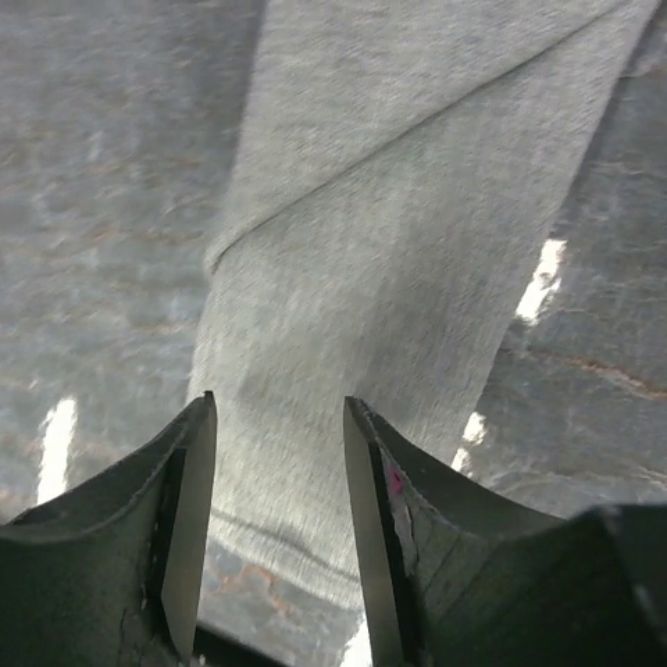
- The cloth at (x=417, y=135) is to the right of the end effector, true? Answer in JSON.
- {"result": true}
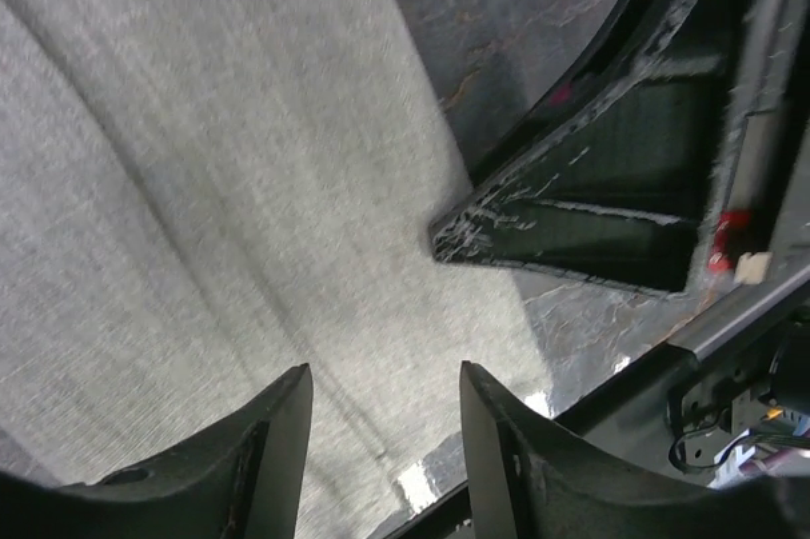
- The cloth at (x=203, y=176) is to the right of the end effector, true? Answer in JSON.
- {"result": false}
